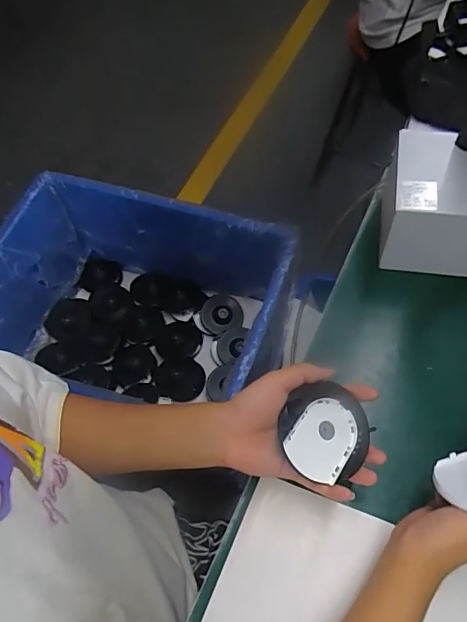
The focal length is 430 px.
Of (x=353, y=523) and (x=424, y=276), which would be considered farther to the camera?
(x=424, y=276)

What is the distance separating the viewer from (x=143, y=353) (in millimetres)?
967

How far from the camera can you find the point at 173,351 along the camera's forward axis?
0.96 meters

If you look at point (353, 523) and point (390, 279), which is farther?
point (390, 279)

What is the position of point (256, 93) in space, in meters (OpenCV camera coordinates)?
(0.096, -0.762, 1.722)

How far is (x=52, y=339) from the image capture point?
3.298 ft

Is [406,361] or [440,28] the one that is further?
[440,28]

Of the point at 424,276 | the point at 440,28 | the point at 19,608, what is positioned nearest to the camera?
the point at 19,608

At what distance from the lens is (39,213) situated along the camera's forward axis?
37.78 inches

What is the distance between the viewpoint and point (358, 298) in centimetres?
54.4

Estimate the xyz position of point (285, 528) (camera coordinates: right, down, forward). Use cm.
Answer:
(5.4, 22.8, 41.6)

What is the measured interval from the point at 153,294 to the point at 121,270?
0.393ft

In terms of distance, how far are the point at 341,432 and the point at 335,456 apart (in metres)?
0.03

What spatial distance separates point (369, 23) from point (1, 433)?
1.24 metres

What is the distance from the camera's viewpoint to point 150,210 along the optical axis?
0.90m

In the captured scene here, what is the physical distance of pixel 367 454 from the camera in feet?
1.26

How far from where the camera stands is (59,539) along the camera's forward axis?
0.29 meters

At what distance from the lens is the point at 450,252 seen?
516 millimetres

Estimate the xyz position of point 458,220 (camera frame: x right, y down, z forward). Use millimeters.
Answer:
(246, -95, 476)

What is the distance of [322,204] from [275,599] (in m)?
1.40

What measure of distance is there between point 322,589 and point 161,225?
2.397ft

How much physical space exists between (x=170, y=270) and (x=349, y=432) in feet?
2.37

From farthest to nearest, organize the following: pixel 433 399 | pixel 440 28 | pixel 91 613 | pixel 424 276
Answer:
1. pixel 440 28
2. pixel 424 276
3. pixel 433 399
4. pixel 91 613
